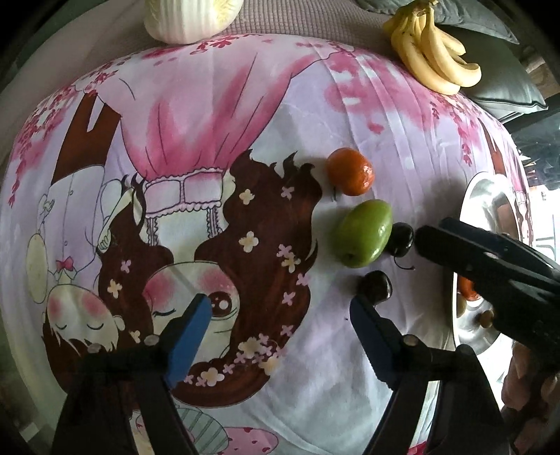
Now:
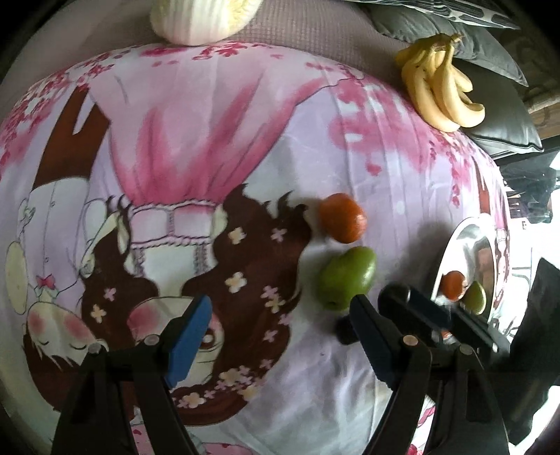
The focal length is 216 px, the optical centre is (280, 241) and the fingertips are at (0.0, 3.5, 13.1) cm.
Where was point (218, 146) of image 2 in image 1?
[222, 120]
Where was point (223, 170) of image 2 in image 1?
[229, 140]
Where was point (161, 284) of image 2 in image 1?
[175, 250]
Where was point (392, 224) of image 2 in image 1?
[403, 179]
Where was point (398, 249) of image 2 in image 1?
[413, 203]
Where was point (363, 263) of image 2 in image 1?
[378, 216]
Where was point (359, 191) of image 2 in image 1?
[364, 149]
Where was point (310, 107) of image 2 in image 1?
[305, 79]
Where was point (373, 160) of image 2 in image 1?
[374, 120]
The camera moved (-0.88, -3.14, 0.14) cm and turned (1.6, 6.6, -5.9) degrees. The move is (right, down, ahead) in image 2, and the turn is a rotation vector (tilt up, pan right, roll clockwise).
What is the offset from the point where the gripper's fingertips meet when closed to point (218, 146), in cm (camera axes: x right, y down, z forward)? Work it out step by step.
Same point in image 1: (222, 120)
Lens distortion: too large to triangulate
Estimated depth ~ 16.5 cm
Right of the camera ~ -5.3 cm
Down from the camera ~ -8.1 cm
From the fingertips = (right, down, depth) - fingertips = (-5.3, -8.1, 16.5) - (0.0, 3.5, 13.1) = (-5.3, -11.6, 3.4) cm
Between the fingers? no
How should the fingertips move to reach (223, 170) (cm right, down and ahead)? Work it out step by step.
Same point in image 1: (229, 140)
Lens distortion: too large to triangulate
Estimated depth ~ 16.7 cm
Right of the camera ~ -4.7 cm
Down from the camera ~ -5.8 cm
From the fingertips = (right, down, depth) - fingertips = (-4.7, -5.8, 16.7) - (0.0, 3.5, 13.1) = (-4.7, -9.3, 3.6) cm
Between the fingers? no
